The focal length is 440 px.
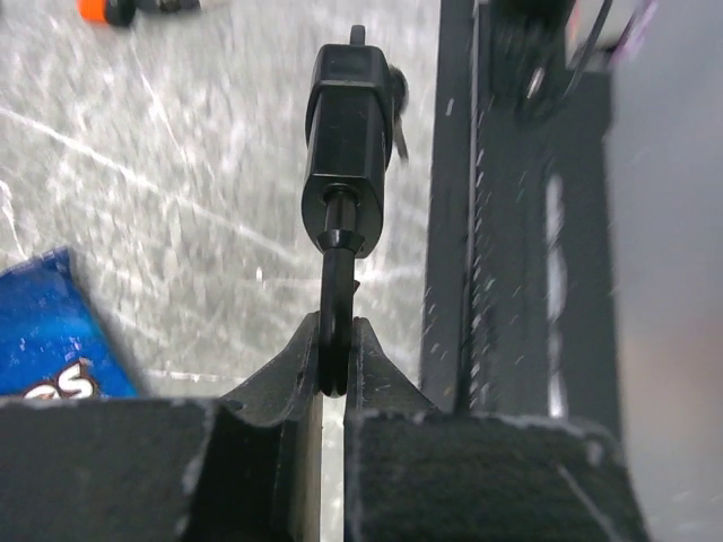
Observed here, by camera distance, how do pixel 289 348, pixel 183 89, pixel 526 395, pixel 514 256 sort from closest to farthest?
pixel 289 348, pixel 526 395, pixel 514 256, pixel 183 89

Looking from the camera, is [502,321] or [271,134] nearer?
[502,321]

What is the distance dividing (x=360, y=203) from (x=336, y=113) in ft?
0.089

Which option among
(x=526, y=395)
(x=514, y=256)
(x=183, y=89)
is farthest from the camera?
(x=183, y=89)

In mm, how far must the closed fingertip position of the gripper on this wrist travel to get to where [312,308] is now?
204

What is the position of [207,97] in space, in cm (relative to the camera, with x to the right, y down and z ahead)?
(-13.5, -15.6, 39.0)

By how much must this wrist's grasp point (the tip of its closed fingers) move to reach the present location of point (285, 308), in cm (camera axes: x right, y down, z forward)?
(-5.3, 1.0, 20.1)

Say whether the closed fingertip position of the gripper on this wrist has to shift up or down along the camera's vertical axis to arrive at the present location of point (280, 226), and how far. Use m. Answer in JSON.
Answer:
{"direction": "up", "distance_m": 0.057}

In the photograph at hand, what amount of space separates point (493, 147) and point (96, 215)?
340 millimetres

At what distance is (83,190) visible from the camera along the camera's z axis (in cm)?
36.7

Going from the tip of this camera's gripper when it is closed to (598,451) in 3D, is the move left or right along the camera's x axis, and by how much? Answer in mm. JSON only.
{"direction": "right", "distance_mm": 24}

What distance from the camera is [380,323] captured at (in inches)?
13.77

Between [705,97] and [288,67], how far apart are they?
0.383 metres

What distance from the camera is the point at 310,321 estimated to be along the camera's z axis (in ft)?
0.430

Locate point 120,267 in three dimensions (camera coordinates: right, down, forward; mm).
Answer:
(-193, -5, 354)

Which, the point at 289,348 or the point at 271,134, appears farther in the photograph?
the point at 271,134

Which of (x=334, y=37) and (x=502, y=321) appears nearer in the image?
(x=502, y=321)

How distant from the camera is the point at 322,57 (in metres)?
0.134

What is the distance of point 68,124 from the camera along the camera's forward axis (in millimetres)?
380

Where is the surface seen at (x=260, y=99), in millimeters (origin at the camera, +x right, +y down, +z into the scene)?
(-88, -154, 391)

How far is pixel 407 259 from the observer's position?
0.362m

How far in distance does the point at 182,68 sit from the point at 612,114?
39.0 cm

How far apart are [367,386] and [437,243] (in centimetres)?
29.6

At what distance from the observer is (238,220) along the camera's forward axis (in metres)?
0.365

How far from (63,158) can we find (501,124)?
1.243 feet

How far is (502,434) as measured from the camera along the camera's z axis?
33 mm

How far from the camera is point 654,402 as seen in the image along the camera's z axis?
13.35 inches
